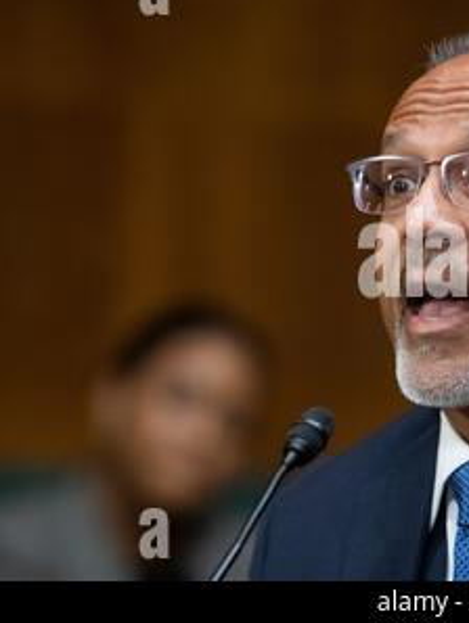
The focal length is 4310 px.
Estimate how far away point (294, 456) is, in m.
2.33
